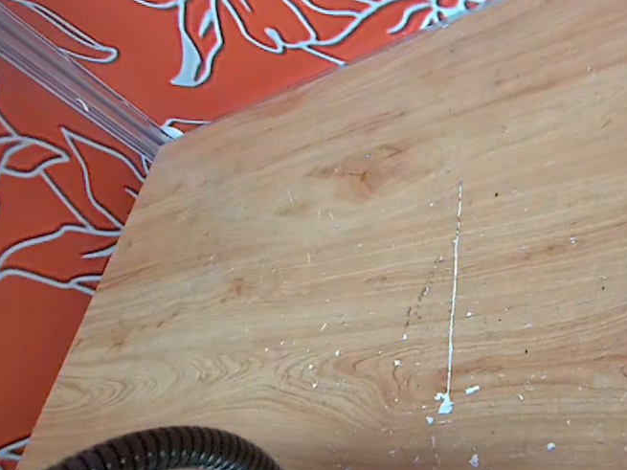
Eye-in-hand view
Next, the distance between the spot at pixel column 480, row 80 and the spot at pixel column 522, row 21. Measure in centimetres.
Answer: 6.1 cm.
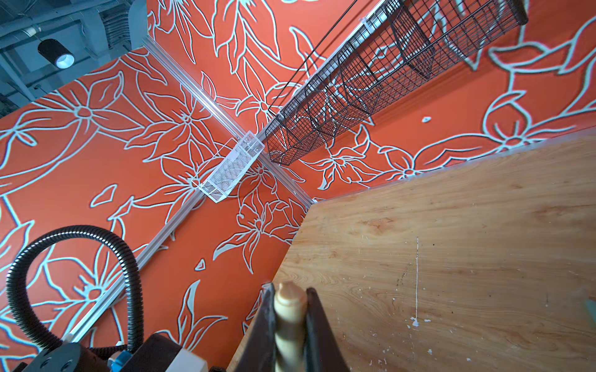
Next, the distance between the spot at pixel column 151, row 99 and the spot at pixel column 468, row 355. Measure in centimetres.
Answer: 106.5 cm.
